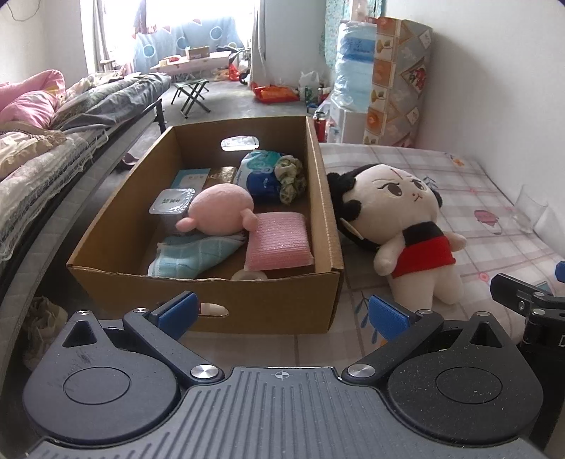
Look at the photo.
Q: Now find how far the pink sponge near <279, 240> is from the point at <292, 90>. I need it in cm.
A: Approximately 228.6 centimeters
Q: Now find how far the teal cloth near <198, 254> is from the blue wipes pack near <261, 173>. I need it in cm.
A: Approximately 17.7 centimeters
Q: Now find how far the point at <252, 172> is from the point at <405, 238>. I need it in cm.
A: Approximately 26.4 centimeters
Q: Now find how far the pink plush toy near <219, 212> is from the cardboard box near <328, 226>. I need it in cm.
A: Approximately 16.1 centimeters
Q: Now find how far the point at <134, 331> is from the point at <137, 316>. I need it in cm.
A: Approximately 1.0 centimeters
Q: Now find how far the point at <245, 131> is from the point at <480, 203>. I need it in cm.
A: Approximately 50.7 centimeters
